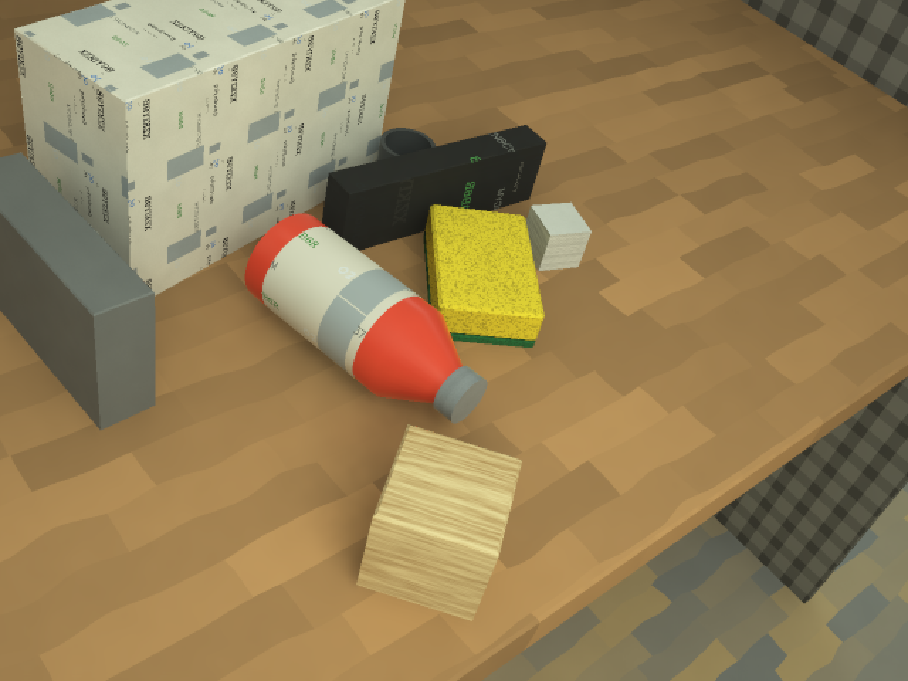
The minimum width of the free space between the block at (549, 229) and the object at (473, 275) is 0.6 cm.
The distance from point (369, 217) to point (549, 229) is 12.2 cm.
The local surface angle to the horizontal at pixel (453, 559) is 90°.
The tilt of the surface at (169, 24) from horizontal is 0°.
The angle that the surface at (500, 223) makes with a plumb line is 90°.
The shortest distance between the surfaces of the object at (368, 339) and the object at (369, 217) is 2.4 cm.
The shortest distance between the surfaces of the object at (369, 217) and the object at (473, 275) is 0.4 cm.
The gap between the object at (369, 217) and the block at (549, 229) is 3.6 cm.
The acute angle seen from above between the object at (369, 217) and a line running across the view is 37°.
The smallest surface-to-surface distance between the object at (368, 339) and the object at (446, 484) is 4.1 cm.
